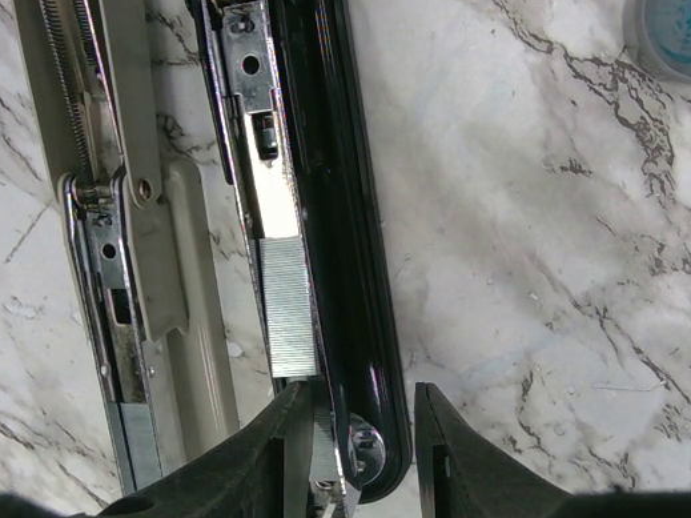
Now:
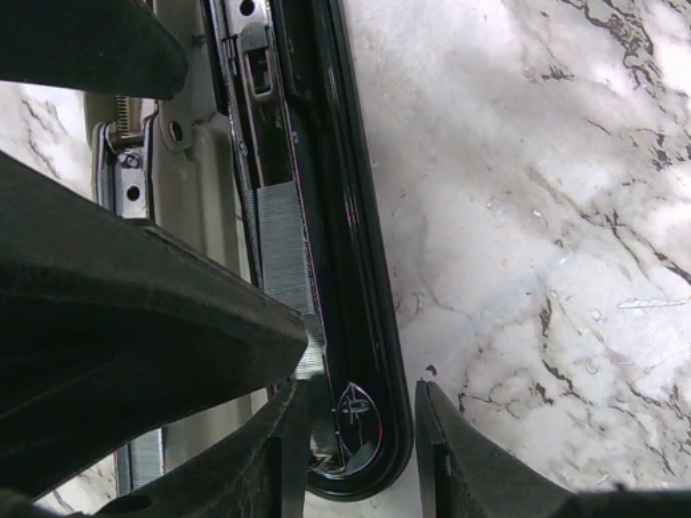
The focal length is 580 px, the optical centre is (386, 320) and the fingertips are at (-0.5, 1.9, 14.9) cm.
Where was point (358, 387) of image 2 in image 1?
[360, 417]
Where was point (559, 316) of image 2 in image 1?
[539, 386]
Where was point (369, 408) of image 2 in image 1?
[369, 438]
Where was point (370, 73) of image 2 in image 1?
[385, 131]
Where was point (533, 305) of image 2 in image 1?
[517, 374]
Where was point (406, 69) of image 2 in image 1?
[423, 134]
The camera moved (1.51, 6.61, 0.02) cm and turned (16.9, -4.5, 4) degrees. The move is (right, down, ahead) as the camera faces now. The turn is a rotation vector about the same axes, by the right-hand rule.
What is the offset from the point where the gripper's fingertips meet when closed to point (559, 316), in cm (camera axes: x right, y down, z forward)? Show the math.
Same point in image 1: (539, 386)
Lens distortion: small
With the camera's turn undone = (539, 386) rotated by (-16.9, 4.5, -4) degrees = (615, 561)
Shift in y = 561 − 316 = 245 px
Pixels from centre = 561 − 320 = 241 px
Depth = (focal length × move down − pixels from centre × move ahead) ÷ shift = (580 × 6.61 − 241 × 0.02) ÷ 245 = (3833.8 − 4.82) ÷ 245 = 3828.98 ÷ 245 = 15.6 cm
Right of the camera = (x − centre x) × depth ÷ focal length = (559 − 386) × 15.6 ÷ 580 = 4.7 cm
Down from the camera = (y − centre y) × depth ÷ focal length = (316 − 320) × 15.6 ÷ 580 = -0.1 cm
Offset = (right, down, depth) − fingertips = (4.7, -0.1, 15.6) − (-0.5, 1.9, 14.9) = (5.2, -2.0, 0.7) cm
Between the fingers? no
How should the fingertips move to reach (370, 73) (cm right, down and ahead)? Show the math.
Same point in image 1: (385, 131)
Lens distortion: small
With the camera's turn undone = (385, 131) rotated by (-16.9, 4.5, -4) degrees = (423, 307)
Shift in y = 307 − 73 = 234 px
Pixels from centre = 307 − 320 = -13 px
Depth = (focal length × move down − pixels from centre × move ahead) ÷ shift = (580 × 6.61 − (-13) × 0.02) ÷ 234 = (3833.8 − (-0.26)) ÷ 234 = 3834.06 ÷ 234 = 16.4 cm
Right of the camera = (x − centre x) × depth ÷ focal length = (370 − 386) × 16.4 ÷ 580 = -0.5 cm
Down from the camera = (y − centre y) × depth ÷ focal length = (73 − 320) × 16.4 ÷ 580 = -7.0 cm
Offset = (right, down, depth) − fingertips = (-0.5, -7.0, 16.4) − (-0.5, 1.9, 14.9) = (0.0, -8.9, 1.5) cm
Between the fingers? no
